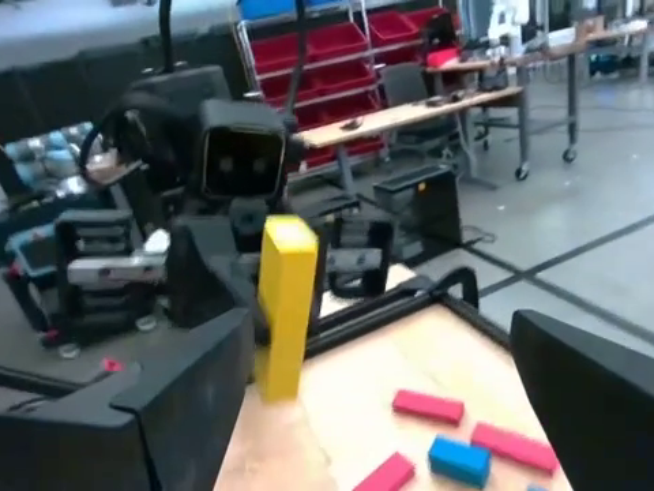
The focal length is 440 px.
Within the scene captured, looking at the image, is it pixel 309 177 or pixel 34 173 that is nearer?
pixel 34 173

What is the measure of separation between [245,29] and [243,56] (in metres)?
0.253

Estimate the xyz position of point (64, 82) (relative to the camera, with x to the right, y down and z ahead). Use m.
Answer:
(-2.468, -1.534, 4.232)

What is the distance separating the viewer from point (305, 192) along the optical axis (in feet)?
14.694

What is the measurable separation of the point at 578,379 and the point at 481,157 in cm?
494.4

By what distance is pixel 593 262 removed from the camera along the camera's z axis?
7.832 ft

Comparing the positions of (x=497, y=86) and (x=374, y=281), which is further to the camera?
(x=497, y=86)

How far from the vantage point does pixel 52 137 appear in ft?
8.130

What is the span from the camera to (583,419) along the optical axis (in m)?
0.078

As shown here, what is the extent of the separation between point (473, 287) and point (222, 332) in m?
0.794

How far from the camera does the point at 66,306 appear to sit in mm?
223

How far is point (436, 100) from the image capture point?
365.1cm

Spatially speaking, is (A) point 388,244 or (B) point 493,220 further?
(B) point 493,220

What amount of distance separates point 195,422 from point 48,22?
5.770 metres

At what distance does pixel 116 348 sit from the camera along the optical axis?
8.519 ft

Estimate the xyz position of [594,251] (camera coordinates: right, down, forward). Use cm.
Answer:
(155.7, 3.6, 248.7)

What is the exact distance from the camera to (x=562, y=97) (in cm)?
500.5

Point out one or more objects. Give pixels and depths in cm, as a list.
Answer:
- yellow block (286, 303): 16.8 cm
